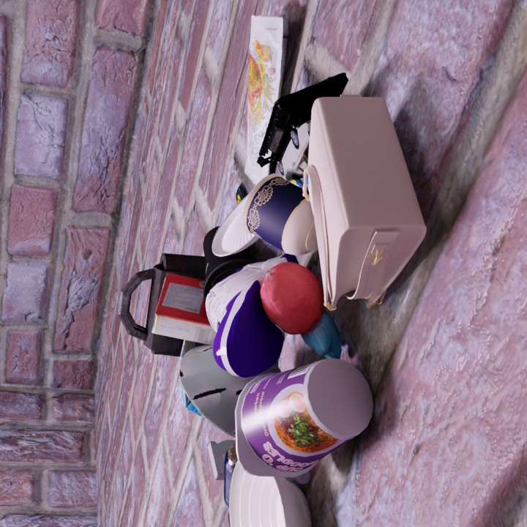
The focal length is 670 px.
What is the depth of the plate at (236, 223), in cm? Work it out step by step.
Endpoints: (249, 199), (211, 247)
Physical size ~ 9.4 cm
Size in the image = sqrt((249 - 211)**2 + (247 - 199)**2) = 61 px
Distance = focal length * physical size / size in the image = 670 * 9.4 / 61 = 103.2 cm
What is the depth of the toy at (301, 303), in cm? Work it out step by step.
Endpoints: (289, 261), (326, 357)
Physical size ~ 11.7 cm
Size in the image = sqrt((326 - 289)**2 + (357 - 261)**2) = 103 px
Distance = focal length * physical size / size in the image = 670 * 11.7 / 103 = 76.1 cm
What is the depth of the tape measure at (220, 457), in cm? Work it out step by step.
Endpoints: (219, 441), (223, 479)
Physical size ~ 5.9 cm
Size in the image = sqrt((223 - 219)**2 + (479 - 441)**2) = 38 px
Distance = focal length * physical size / size in the image = 670 * 5.9 / 38 = 104.0 cm
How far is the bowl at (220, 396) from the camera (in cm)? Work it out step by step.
Endpoints: (193, 348), (232, 435)
Physical size ~ 12.0 cm
Size in the image = sqrt((232 - 193)**2 + (435 - 348)**2) = 95 px
Distance = focal length * physical size / size in the image = 670 * 12.0 / 95 = 84.6 cm
